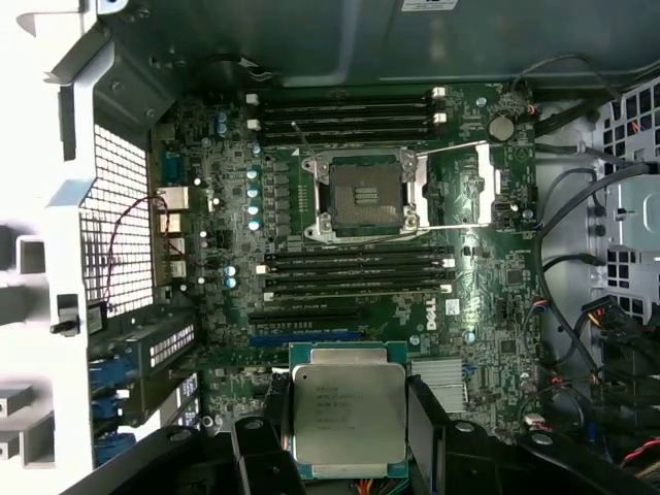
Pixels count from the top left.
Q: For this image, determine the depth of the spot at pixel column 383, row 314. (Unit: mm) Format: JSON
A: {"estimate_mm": 340}
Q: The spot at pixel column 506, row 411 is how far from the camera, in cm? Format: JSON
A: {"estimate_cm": 34.2}
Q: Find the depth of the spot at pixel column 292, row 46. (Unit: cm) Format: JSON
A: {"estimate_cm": 27.8}
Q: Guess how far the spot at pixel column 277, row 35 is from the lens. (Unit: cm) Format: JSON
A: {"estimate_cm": 26.2}
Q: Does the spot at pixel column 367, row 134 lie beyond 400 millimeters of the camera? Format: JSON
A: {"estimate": false}
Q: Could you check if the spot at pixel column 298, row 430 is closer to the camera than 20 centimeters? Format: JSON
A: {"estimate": true}
